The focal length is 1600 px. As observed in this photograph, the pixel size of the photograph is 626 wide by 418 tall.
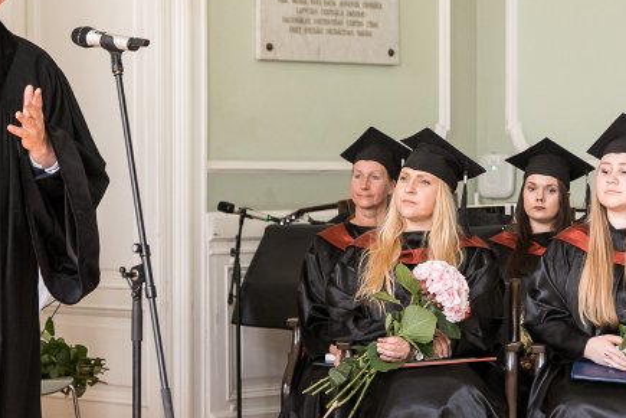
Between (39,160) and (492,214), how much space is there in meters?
3.81

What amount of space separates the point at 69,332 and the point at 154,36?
5.56ft

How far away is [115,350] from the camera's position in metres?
8.43

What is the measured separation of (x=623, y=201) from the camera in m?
5.47

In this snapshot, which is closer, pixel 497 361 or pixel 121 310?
pixel 497 361

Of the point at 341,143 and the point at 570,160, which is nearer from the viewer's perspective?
the point at 570,160

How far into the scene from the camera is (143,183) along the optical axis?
27.5 feet

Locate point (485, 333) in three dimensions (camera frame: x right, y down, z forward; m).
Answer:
(0.61, 0.44, 5.71)

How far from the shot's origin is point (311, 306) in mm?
5972

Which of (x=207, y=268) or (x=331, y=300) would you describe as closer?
(x=331, y=300)

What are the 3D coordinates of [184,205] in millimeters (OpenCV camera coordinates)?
(-664, -19, 8274)

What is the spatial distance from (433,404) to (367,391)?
0.28m

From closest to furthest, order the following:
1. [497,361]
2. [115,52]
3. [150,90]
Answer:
[115,52] → [497,361] → [150,90]

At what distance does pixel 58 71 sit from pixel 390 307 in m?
1.62

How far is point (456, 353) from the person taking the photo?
18.5 feet

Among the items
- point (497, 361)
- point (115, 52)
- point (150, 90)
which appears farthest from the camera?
point (150, 90)

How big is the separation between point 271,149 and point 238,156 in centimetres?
21

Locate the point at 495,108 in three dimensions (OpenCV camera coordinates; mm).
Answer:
(1069, -586, 9459)

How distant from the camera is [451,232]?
5.69 meters

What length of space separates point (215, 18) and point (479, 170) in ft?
8.91

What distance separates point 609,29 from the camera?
893 cm

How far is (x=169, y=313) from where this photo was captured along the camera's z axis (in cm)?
832

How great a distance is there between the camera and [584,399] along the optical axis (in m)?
5.34
